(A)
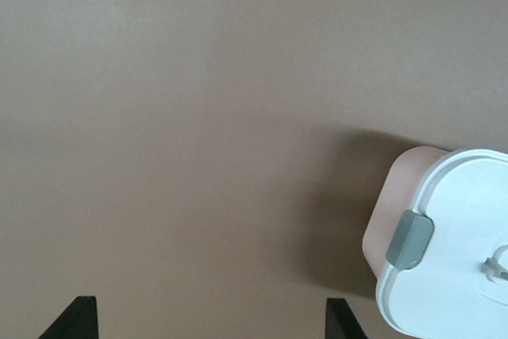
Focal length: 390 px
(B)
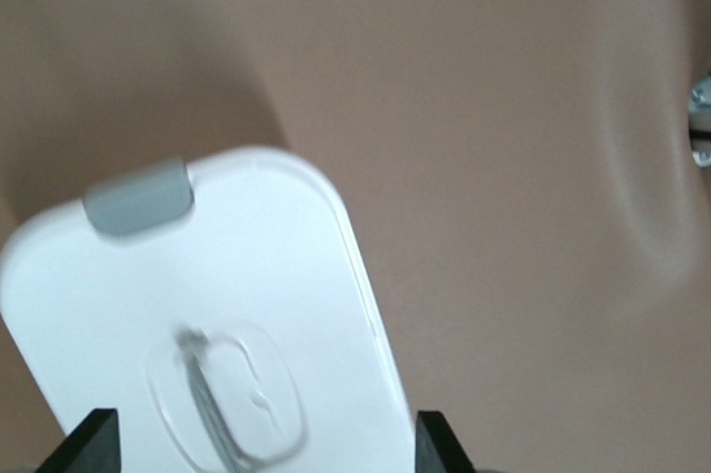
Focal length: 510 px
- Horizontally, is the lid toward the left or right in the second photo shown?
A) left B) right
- A
